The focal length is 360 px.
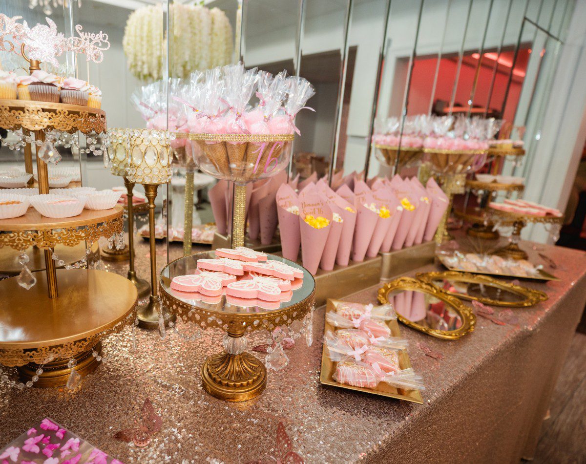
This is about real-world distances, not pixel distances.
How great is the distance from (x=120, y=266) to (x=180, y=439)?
0.75m

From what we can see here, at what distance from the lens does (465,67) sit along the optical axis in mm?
2463

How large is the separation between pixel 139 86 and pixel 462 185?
183 centimetres

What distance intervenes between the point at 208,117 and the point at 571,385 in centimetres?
283

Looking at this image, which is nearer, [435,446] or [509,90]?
[435,446]

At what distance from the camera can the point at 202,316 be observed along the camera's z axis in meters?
0.59

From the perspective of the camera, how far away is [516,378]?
1.22 m

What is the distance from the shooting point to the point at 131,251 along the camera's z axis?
103cm

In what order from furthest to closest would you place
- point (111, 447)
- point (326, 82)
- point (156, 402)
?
point (326, 82) > point (156, 402) > point (111, 447)

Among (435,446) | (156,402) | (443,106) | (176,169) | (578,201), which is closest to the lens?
(156,402)

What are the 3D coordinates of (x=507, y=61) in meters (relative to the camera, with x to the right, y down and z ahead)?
(1.69, -1.34, 2.86)

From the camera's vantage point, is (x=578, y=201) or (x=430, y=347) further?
(x=578, y=201)

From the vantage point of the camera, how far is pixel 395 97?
2078 mm

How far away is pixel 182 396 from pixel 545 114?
3786 millimetres

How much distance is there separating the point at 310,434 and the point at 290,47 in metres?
1.24

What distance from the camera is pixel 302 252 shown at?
1121 mm

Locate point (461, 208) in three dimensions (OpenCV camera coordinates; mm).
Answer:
(1205, -166, 2609)

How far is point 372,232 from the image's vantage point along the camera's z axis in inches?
49.8

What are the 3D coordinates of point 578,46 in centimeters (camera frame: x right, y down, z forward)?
(237, -154, 303)

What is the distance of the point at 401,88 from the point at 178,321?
5.99 ft

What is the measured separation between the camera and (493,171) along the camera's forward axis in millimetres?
2551

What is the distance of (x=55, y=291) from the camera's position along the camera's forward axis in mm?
771
